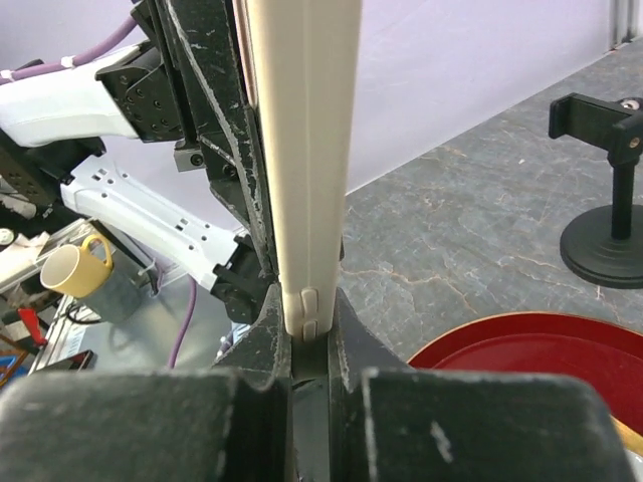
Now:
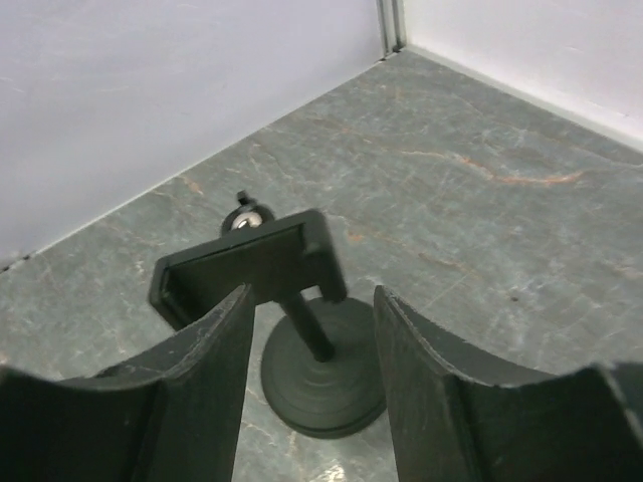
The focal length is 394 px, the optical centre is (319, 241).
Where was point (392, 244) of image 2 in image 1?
out of view
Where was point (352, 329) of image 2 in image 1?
[641, 222]
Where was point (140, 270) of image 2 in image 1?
[429, 204]
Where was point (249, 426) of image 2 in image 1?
[557, 284]
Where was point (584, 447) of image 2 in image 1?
on the gripper
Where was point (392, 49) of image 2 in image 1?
[621, 40]
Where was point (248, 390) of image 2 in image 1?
[550, 265]
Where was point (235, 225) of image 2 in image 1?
[622, 107]
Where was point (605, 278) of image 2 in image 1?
out of view
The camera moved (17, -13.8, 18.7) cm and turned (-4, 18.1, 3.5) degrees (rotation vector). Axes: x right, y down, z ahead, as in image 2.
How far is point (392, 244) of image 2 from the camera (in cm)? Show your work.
In image 1: out of view, so can't triangulate
Depth ≈ 37.3 cm
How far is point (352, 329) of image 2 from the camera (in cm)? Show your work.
In image 1: (641, 222)
Lens distortion: small
With the camera's turn undone = (641, 222) rotated by (4, -18.1, -3.5) degrees = (471, 187)
Shift in y = 187 − 329 = -142 px
Pixels from centre = 187 − 241 = -54 px
Depth = (focal length × move down − pixels from centre × move ahead) / shift = (394 × (-13.8) − (-54) × 18.7) / (-142) = (-5437.2 − (-1009.8)) / (-142) = -4427.4 / (-142) = 31.2 cm
